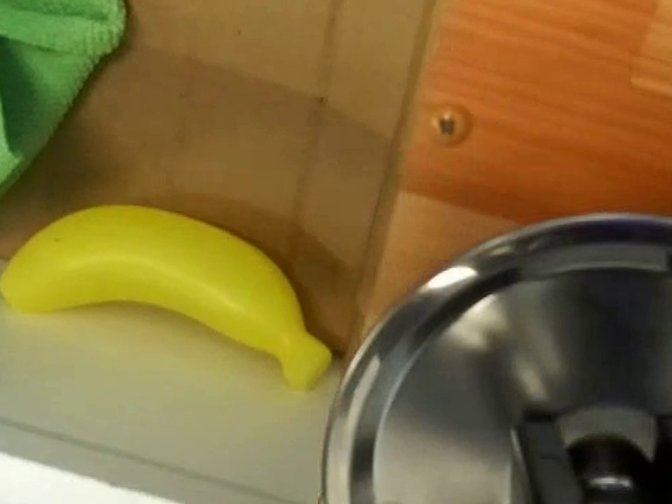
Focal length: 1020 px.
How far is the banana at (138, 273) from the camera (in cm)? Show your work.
Real span ≈ 8.4 cm
Opposite edges: (25, 242), (304, 319)
Span in pixels = √((304 − 25)² + (319 − 242)²) = 289 px
Depth = focal length × real span ÷ span in pixels = 1020 × 8.4 ÷ 289 = 29.6 cm
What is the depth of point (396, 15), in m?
0.28
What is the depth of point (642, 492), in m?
0.17
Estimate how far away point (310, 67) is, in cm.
28.8
